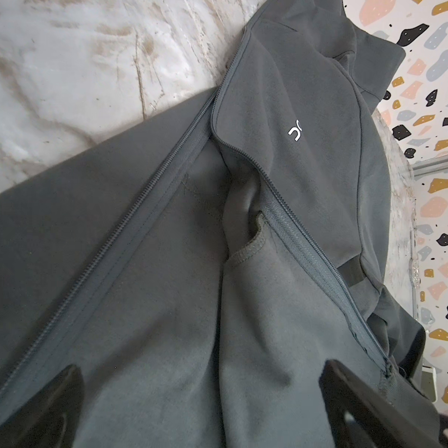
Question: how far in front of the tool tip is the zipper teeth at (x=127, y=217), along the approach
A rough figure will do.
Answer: The zipper teeth at (x=127, y=217): 9 centimetres.

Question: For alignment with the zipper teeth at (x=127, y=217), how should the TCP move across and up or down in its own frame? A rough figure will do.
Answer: It's 4 centimetres left and 3 centimetres up.

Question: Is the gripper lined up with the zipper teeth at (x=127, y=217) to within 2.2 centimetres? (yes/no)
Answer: No

